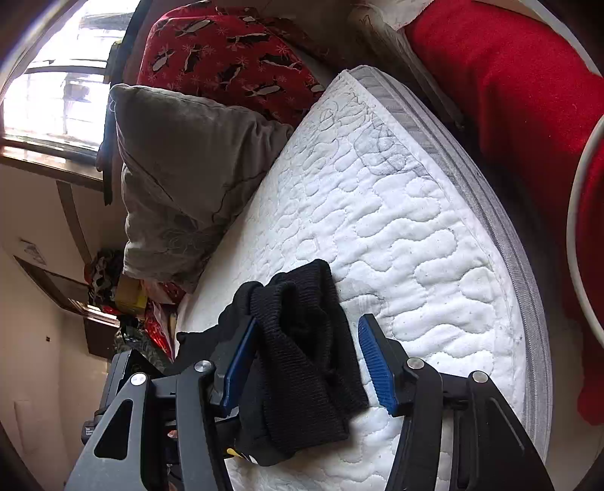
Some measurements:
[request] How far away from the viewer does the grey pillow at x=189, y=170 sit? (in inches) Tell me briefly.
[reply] 11.5 in from the camera.
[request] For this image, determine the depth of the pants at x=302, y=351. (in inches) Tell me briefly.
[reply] Roughly 4.3 in.
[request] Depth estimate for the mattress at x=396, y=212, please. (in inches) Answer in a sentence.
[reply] I'd estimate 4.9 in.
